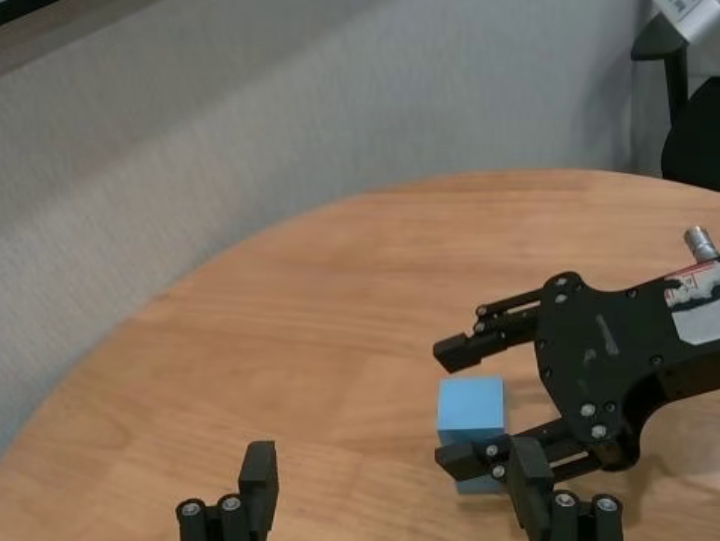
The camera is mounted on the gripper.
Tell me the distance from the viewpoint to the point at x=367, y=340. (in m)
0.410 m
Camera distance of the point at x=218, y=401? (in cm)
40.2 cm
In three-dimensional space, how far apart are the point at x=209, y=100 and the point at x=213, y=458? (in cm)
32.1 cm
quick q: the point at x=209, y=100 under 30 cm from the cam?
No
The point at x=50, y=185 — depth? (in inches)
17.6 in
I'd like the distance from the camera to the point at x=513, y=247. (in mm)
447 mm
